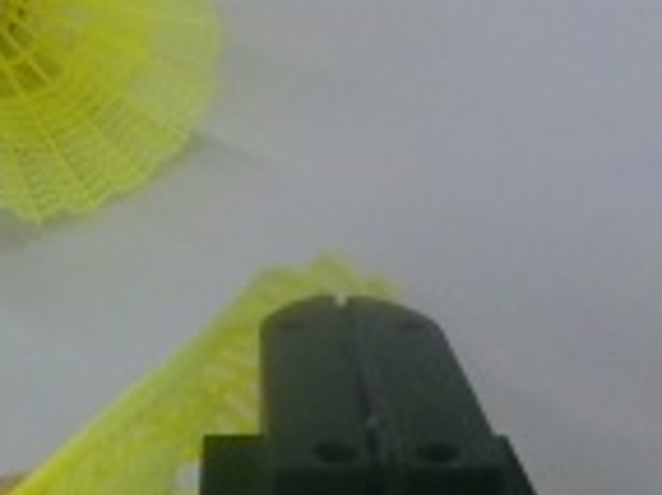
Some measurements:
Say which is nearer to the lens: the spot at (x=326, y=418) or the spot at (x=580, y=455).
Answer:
The spot at (x=326, y=418)
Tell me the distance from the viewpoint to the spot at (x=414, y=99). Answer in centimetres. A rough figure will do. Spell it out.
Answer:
Twenty-three centimetres
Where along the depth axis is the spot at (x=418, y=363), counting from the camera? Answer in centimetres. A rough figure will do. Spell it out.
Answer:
Ten centimetres
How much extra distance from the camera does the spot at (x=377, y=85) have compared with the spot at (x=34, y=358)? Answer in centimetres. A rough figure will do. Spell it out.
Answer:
Five centimetres
